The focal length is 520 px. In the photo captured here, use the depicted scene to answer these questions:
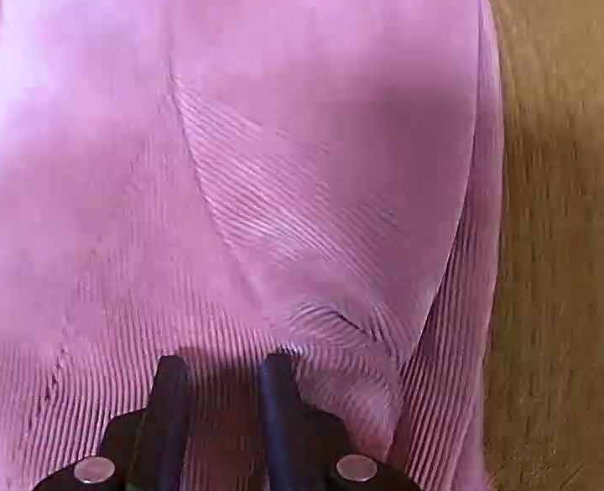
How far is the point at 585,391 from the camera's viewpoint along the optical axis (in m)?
0.16

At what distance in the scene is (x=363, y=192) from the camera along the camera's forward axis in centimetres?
17.1

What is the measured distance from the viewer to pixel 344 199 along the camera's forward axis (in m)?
0.17

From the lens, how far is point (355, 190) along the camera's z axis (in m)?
0.17

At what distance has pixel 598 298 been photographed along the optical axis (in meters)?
0.17

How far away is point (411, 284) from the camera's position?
0.16 m

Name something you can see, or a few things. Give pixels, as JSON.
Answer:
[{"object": "garment", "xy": [210, 115]}]

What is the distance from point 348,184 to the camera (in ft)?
0.56
